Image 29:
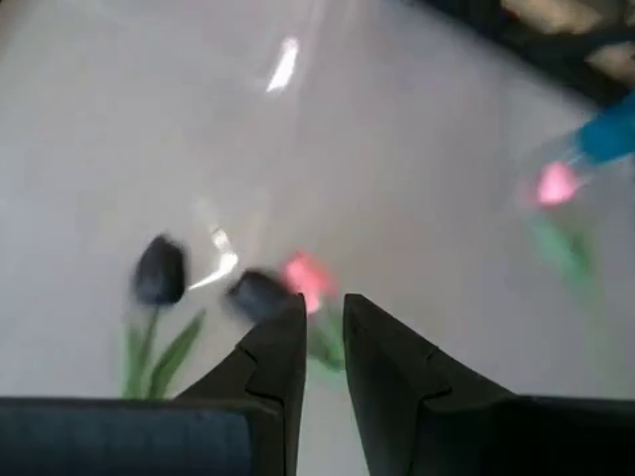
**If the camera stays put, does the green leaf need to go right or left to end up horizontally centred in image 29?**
right

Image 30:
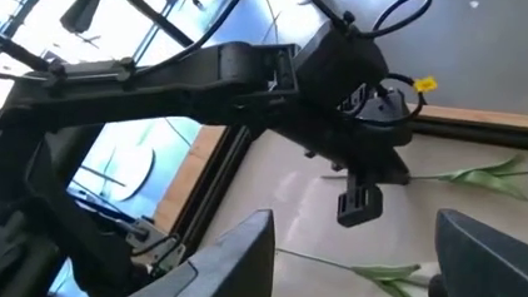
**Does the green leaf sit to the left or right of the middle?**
right

